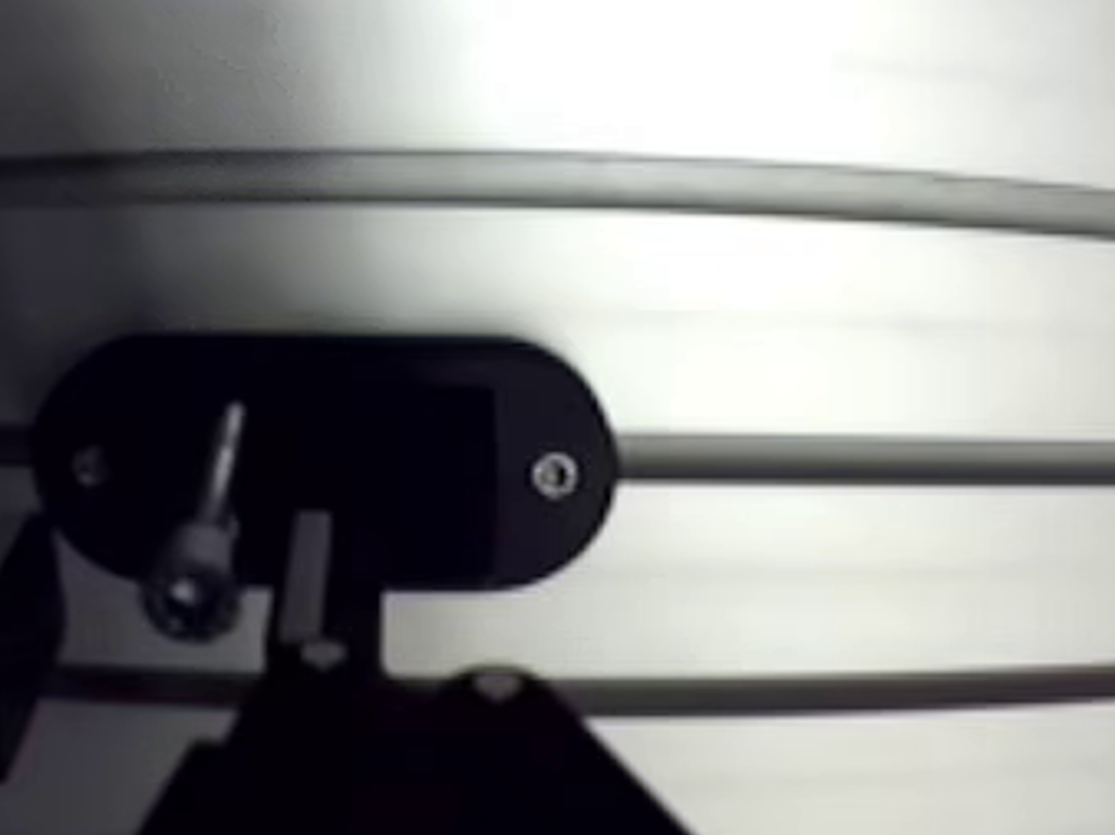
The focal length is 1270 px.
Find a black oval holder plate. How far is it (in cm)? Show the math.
Location: (400, 427)
Opposite edges: (31, 458), (618, 465)
Size in the image = √((618 − 31)² + (465 − 458)²) = 587 px
Real size ≈ 10.4 cm
Depth = focal length × real size / size in the image = 1270 × 10.4 / 587 = 22.5 cm
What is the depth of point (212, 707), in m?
0.25
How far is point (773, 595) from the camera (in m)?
0.24
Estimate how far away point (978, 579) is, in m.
0.23
